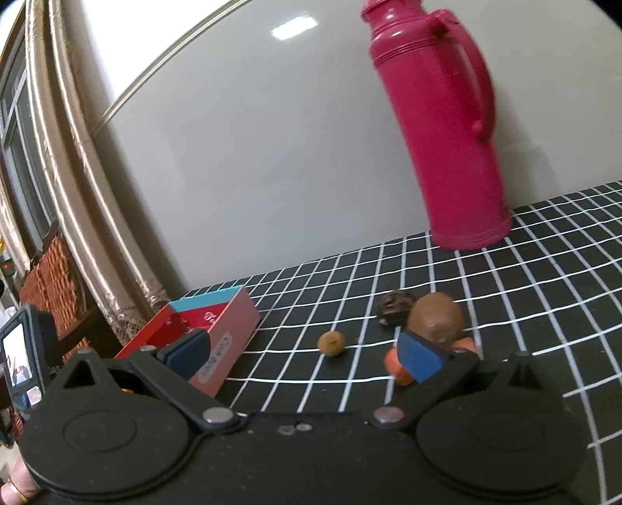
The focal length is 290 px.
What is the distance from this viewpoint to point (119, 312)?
25.85 inches

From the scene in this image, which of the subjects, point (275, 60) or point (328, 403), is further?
point (275, 60)

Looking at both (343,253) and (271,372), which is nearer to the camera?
(271,372)

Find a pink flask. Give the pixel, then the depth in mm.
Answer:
[439,128], 298 mm

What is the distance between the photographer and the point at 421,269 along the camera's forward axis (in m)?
0.362

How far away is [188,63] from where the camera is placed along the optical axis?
0.470 meters

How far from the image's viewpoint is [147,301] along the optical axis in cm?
71.2

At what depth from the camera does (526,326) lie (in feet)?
0.647

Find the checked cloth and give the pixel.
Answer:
(544, 310)

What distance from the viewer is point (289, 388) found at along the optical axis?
0.873ft

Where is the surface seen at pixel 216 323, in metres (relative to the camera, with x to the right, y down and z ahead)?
(-0.104, 0.069, 0.322)

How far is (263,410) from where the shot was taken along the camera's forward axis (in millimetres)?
248

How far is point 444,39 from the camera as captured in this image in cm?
23.8

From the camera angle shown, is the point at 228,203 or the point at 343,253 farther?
the point at 228,203

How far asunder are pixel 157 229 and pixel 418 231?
0.638m

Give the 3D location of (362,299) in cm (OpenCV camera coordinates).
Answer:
(7.2, 4.4, 35.9)

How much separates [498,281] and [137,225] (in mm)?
827

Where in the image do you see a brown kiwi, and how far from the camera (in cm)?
(437,320), 20.9 cm

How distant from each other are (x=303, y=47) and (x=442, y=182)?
1.092 feet

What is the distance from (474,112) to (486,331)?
0.833ft

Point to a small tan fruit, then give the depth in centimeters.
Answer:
(331,342), 27.7 centimeters
